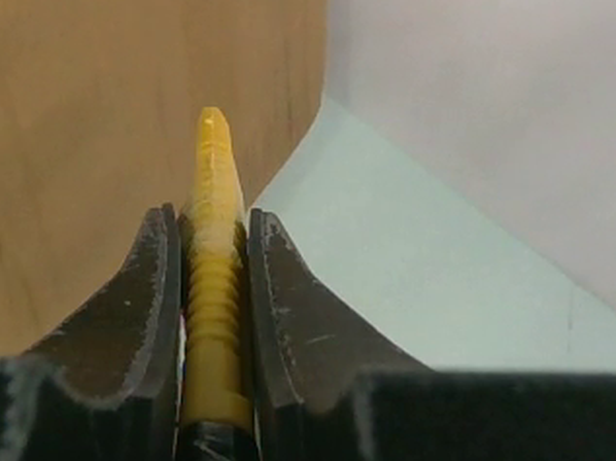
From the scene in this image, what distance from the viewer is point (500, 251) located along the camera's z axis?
55.7 centimetres

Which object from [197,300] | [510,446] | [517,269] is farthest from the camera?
[517,269]

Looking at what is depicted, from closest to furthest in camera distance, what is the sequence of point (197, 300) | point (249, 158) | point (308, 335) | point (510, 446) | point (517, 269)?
point (510, 446)
point (308, 335)
point (197, 300)
point (249, 158)
point (517, 269)

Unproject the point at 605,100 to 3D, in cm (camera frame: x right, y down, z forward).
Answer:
(17.6, -7.8, 46.6)

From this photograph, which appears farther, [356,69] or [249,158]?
[356,69]

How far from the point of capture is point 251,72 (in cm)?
39.5

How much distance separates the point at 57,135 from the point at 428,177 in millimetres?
367

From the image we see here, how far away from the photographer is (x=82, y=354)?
0.265ft

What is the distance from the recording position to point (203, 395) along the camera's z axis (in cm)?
10.0

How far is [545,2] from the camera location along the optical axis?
0.448 meters

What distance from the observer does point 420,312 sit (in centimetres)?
51.0

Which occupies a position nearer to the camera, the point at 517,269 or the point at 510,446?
the point at 510,446

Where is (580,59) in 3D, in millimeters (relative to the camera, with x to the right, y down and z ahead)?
(160, -102, 458)

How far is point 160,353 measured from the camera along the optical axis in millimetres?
84

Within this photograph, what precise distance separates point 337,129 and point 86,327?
1.619 feet

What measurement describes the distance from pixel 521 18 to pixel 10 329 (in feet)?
1.135

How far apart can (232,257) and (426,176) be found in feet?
1.513

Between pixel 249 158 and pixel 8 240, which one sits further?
pixel 249 158

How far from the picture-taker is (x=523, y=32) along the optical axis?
0.467m

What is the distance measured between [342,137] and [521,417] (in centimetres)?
54.1

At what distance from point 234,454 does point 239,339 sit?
0.020 m

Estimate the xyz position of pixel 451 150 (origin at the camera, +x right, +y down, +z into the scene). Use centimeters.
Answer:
(10.1, -5.8, 55.2)

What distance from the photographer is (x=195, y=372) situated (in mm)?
104
